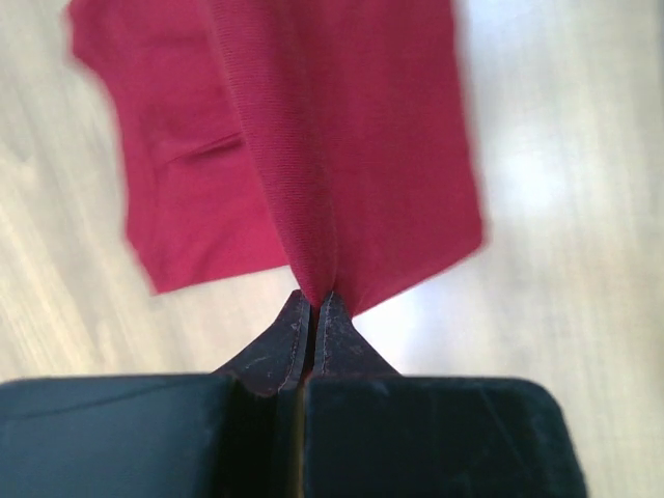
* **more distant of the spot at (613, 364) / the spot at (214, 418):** The spot at (613, 364).
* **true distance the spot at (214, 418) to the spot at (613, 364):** 0.341 m.
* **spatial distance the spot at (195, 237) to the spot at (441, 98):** 0.201 m.
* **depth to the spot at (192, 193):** 0.299 m.
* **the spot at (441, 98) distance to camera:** 0.255 m.
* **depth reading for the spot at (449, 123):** 0.258 m.
